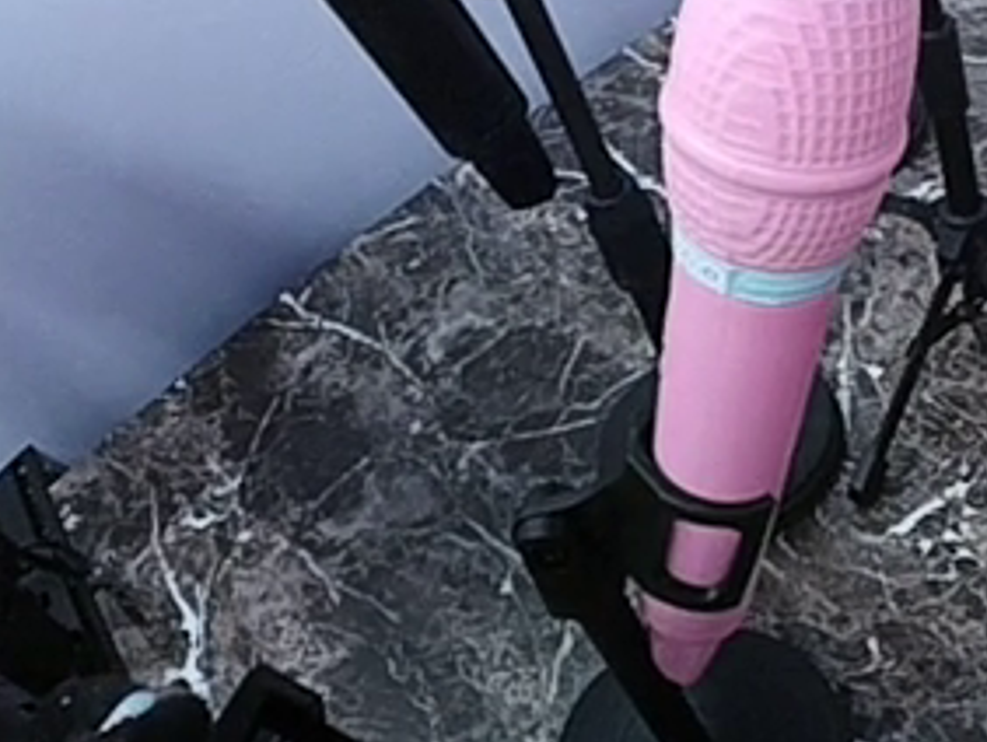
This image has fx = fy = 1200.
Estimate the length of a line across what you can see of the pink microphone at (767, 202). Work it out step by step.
Actual span ≈ 3.8 cm
Endpoints: (669, 191), (874, 215)
Apparent span = √((874 − 669)² + (215 − 191)²) = 206 px
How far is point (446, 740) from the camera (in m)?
0.480
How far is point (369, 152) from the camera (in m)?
0.755
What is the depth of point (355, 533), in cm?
56.8
